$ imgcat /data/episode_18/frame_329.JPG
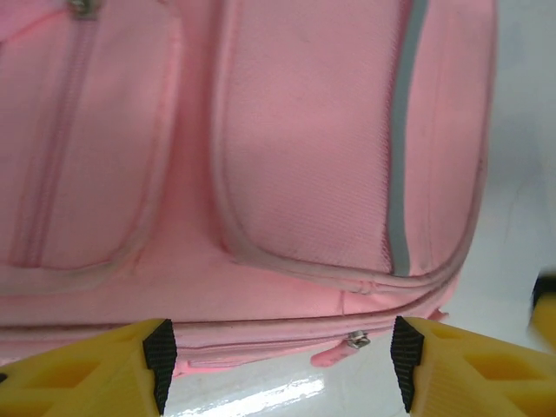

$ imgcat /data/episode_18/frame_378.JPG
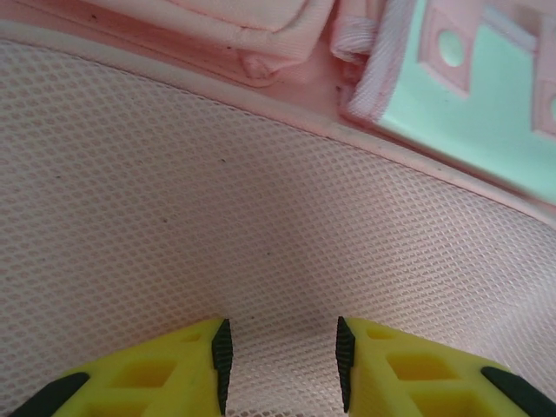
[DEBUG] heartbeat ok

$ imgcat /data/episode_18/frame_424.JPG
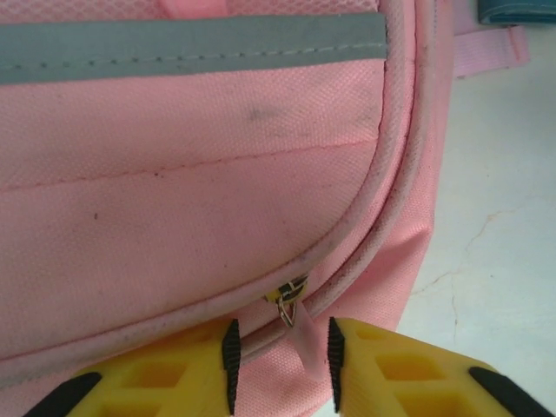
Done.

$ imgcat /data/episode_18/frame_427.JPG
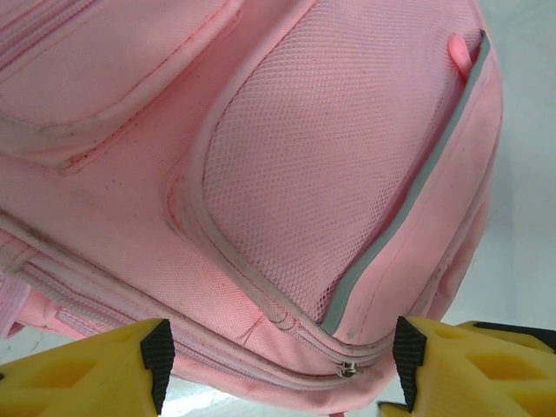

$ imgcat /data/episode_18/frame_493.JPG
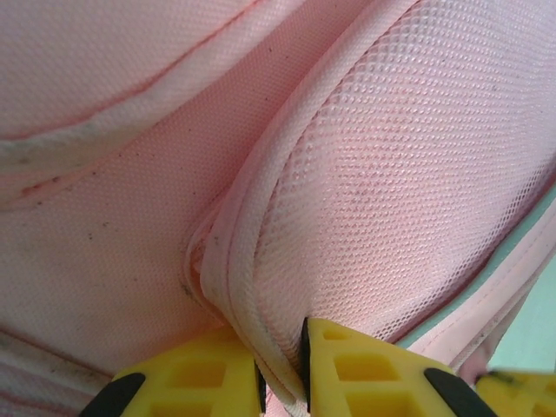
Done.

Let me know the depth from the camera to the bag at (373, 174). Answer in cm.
8.5 centimeters

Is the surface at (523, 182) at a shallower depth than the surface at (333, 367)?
no

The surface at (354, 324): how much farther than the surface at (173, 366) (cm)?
3.4 centimeters

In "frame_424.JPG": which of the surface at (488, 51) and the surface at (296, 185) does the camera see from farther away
the surface at (488, 51)

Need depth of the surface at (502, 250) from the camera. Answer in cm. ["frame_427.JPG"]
46.6 centimeters

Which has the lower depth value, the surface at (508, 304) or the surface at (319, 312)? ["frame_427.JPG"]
the surface at (319, 312)

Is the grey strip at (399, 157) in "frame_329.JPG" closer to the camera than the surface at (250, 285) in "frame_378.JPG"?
no

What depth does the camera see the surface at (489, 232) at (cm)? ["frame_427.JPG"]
45.0 centimeters

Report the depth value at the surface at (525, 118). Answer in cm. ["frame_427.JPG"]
52.3 centimeters

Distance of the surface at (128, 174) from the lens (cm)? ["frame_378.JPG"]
8.7 centimeters

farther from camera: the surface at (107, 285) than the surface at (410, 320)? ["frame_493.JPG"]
no

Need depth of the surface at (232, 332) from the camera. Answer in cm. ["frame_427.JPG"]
13.7 centimeters

